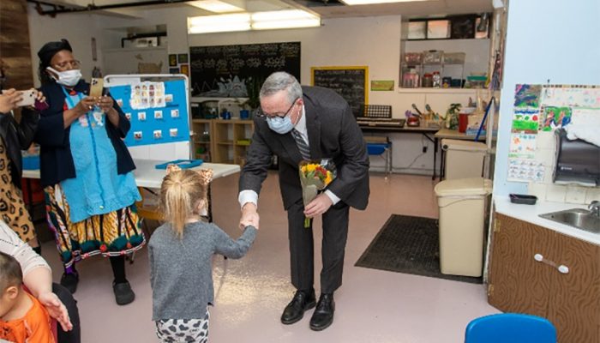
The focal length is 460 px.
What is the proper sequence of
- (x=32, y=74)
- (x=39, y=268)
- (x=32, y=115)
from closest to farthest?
(x=39, y=268) < (x=32, y=115) < (x=32, y=74)

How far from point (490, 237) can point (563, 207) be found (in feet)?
1.52

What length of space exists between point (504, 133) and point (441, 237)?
843 mm

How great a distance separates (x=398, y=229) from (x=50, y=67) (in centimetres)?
319

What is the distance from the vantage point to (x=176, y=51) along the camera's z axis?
7.89 meters

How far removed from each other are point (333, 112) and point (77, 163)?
1.57 meters

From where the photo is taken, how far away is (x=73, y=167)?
274cm

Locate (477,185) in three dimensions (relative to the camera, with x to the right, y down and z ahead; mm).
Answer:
(1234, 98, 3197)

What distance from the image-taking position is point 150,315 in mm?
2818

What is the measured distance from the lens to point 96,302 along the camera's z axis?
300 cm

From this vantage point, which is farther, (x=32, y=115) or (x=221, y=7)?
(x=221, y=7)

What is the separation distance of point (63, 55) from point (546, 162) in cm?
296

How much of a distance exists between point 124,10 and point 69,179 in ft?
18.1

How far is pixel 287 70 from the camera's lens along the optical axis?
7449 mm

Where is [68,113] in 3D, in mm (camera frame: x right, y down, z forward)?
(-1332, -332, 2646)

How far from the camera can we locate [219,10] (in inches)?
285

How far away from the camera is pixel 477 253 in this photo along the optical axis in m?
3.22

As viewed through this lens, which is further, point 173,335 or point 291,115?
point 291,115

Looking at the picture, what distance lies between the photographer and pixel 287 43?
7.34 metres

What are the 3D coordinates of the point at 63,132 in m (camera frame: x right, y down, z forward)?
(-1.37, -0.22, 2.65)

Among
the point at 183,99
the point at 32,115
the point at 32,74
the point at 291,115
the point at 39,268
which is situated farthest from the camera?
the point at 32,74

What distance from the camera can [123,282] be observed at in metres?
3.05

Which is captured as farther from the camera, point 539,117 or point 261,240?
point 261,240
